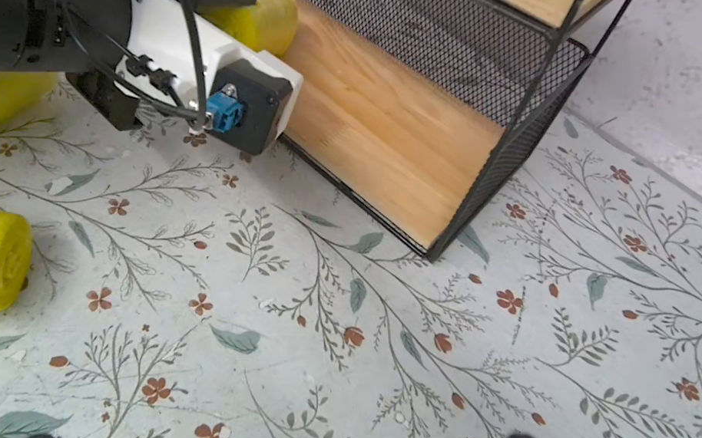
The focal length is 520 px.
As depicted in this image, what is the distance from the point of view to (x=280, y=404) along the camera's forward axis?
26.6 cm

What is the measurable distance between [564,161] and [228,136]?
32.6 cm

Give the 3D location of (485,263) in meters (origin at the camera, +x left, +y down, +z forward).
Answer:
(-0.087, 0.026, 0.367)

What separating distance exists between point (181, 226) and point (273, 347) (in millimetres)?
93

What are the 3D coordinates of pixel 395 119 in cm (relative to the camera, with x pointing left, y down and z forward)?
(-3.3, -7.6, 41.7)

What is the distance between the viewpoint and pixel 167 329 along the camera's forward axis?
0.271m

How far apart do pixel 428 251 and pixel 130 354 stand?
7.53 inches

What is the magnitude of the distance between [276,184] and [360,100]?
110 mm

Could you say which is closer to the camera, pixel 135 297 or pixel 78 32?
pixel 78 32

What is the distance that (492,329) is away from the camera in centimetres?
33.4

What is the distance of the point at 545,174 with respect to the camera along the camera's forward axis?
17.66 inches

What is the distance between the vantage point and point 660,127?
52.8 centimetres

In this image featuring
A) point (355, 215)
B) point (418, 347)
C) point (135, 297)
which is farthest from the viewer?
point (355, 215)

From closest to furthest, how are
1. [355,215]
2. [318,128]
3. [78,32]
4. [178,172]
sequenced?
1. [78,32]
2. [178,172]
3. [355,215]
4. [318,128]

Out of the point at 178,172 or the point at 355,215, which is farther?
the point at 355,215

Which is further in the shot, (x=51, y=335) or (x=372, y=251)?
(x=372, y=251)

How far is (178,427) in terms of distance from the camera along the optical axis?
244 mm

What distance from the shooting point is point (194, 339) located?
0.893 feet

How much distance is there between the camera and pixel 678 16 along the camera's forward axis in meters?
0.481

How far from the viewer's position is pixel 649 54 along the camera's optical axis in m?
0.508

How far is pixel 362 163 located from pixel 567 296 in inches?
6.17

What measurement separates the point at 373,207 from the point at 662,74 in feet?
1.070

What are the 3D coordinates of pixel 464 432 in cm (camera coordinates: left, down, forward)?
(-5.6, 10.2, 28.7)
